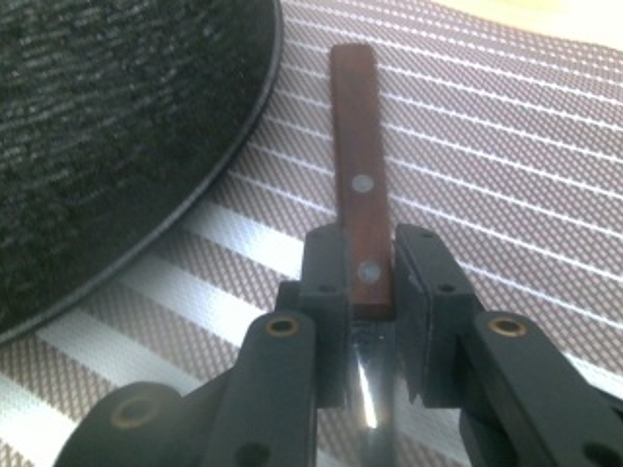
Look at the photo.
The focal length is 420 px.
[INFO] the brown wooden handle near (355,94) physical width: 0.5 inches
